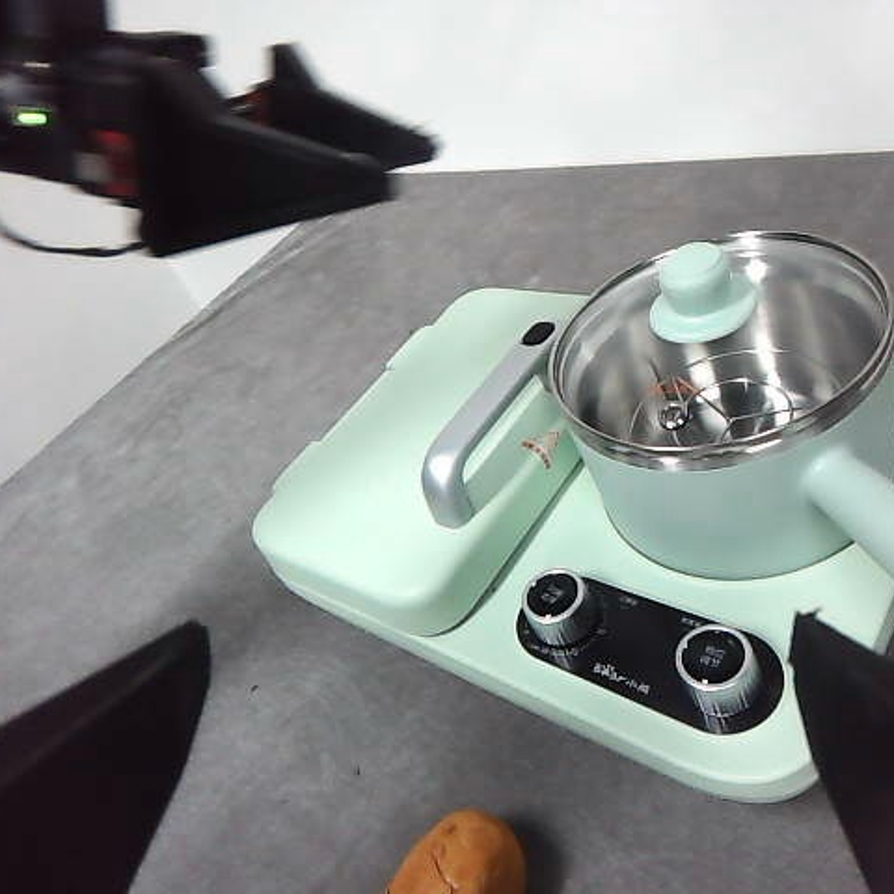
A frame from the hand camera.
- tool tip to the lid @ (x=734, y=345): 29.2 cm
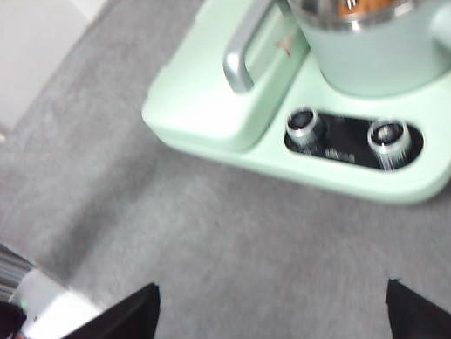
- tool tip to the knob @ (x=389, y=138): 23.7 cm
